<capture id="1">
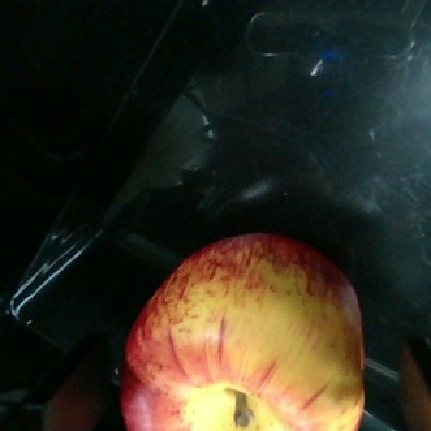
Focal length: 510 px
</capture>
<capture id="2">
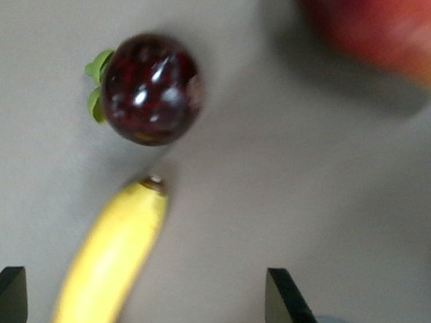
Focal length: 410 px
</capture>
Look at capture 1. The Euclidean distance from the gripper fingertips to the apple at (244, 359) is five centimetres.
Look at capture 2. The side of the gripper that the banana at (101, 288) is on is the left.
